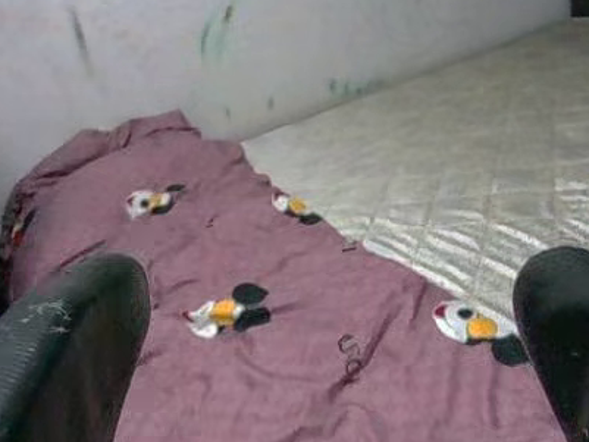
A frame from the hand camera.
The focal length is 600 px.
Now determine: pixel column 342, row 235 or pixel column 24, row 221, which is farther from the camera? pixel column 24, row 221
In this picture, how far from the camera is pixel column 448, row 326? 650 mm
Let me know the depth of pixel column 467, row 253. 814 mm
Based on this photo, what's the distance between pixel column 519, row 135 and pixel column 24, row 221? 974 mm
